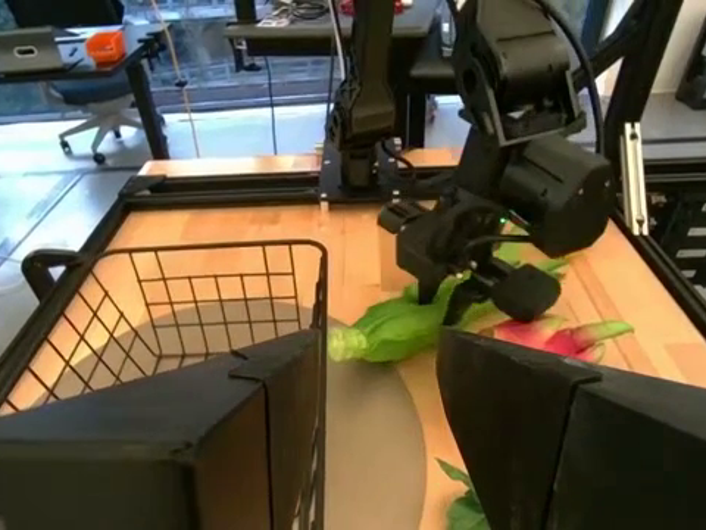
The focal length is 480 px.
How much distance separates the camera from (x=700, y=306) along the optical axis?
541 mm

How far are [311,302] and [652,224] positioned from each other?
0.60 m

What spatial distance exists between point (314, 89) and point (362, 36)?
272.1 centimetres

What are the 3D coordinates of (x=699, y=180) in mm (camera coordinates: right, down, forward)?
(528, -129, 737)

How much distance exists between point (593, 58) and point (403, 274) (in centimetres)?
38.5

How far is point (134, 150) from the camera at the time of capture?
9.742ft

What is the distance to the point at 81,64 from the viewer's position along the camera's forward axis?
1.78m

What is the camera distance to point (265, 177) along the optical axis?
786mm

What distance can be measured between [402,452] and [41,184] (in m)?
2.98

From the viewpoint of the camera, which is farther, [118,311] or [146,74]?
[146,74]

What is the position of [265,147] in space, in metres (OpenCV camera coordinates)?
(-0.496, -0.660, 2.682)

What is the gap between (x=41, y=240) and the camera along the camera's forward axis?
223.2 centimetres

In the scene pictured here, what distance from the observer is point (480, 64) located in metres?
0.38

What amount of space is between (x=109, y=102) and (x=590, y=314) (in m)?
3.03

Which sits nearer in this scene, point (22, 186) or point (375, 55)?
point (375, 55)

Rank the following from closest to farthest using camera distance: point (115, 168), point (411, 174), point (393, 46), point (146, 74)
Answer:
point (411, 174) → point (393, 46) → point (146, 74) → point (115, 168)

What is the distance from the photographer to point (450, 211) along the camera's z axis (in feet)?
1.39

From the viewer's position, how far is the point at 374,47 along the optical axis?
1.925 feet

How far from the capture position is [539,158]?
14.88 inches

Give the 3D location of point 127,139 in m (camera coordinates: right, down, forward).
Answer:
(-1.490, -0.829, 3.087)

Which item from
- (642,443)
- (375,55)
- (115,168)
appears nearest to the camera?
(642,443)

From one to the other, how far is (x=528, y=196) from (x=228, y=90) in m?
3.23

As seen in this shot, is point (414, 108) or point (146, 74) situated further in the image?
point (146, 74)
